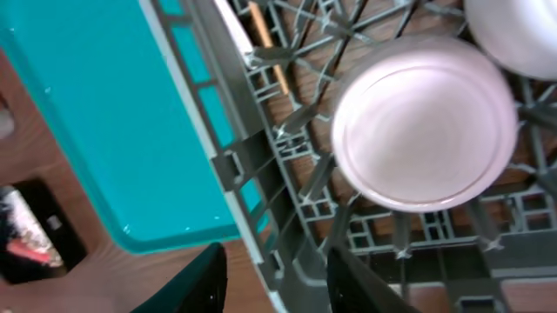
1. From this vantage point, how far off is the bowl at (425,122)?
16.0 cm
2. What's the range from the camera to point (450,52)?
15.0 cm
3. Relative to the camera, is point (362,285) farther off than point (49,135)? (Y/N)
N
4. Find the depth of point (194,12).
22.5 cm
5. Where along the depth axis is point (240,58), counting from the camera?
26.6 cm
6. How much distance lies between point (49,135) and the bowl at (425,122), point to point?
52.6 cm
